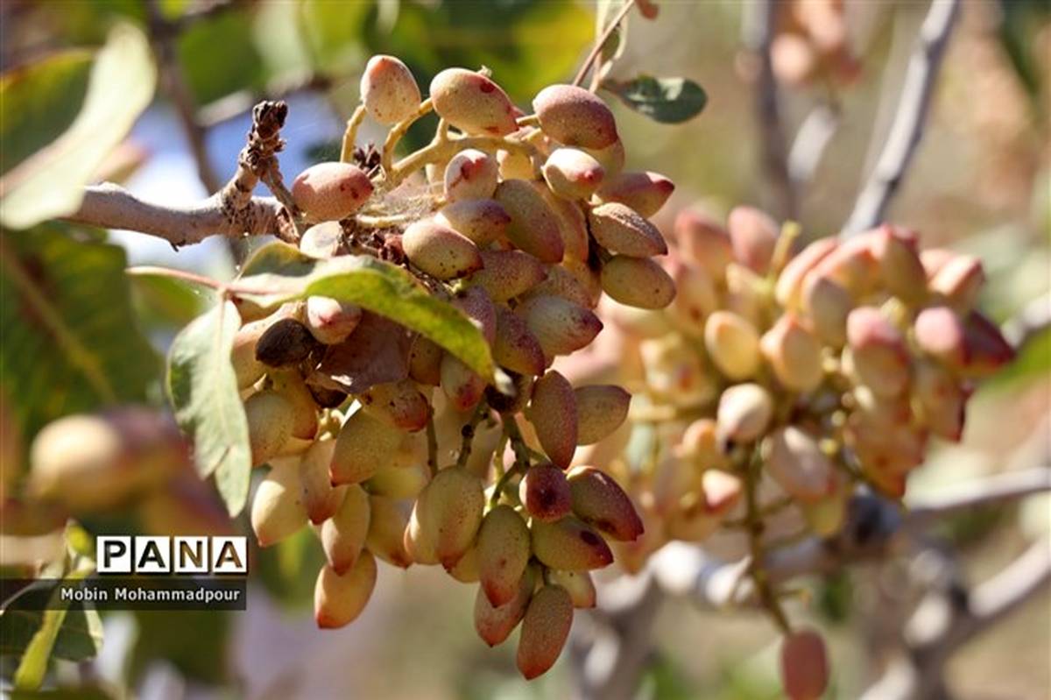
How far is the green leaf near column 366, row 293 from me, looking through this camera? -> 462 millimetres.
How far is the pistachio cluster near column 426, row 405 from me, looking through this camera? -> 491 millimetres.
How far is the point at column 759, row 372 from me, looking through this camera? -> 657 millimetres.
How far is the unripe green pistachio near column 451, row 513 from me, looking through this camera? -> 498 millimetres.
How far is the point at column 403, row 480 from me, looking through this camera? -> 527 millimetres.
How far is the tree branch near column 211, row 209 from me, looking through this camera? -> 506 millimetres.
